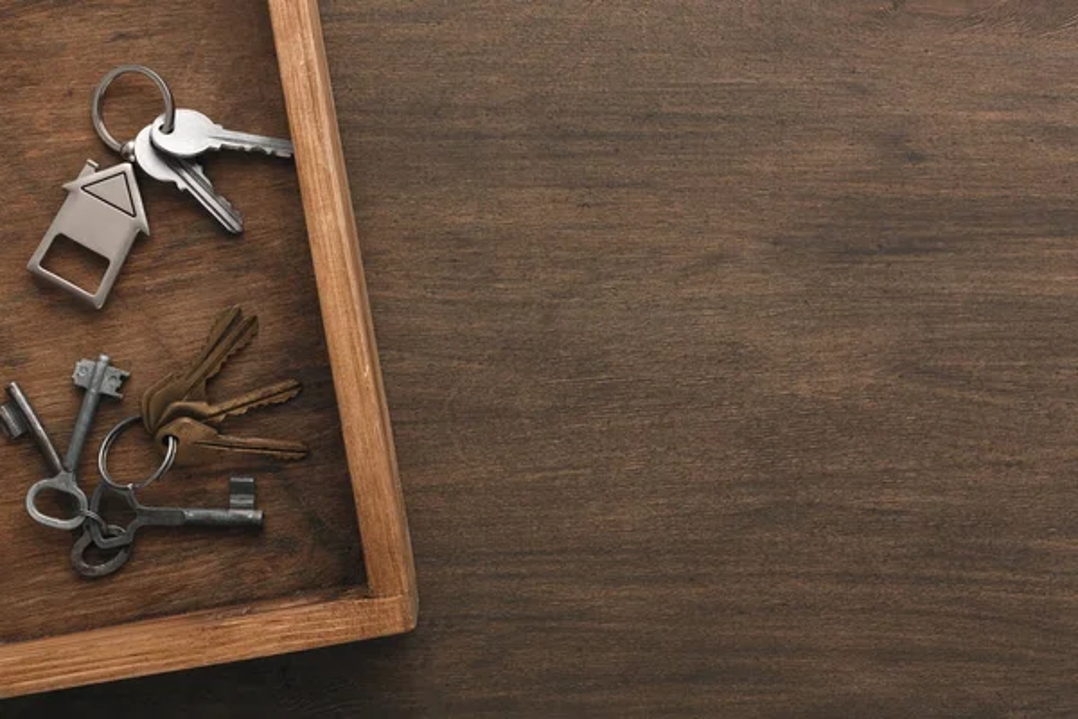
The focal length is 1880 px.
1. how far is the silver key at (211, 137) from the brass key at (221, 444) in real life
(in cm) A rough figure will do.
12 centimeters
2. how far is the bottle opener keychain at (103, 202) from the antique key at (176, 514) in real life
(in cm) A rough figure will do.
12 centimeters
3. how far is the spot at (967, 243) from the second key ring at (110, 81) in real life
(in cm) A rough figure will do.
35 centimeters
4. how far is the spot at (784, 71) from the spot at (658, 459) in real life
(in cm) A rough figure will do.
17 centimeters
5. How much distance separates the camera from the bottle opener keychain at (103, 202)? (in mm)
719 millimeters
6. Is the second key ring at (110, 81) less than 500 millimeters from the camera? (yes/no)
no
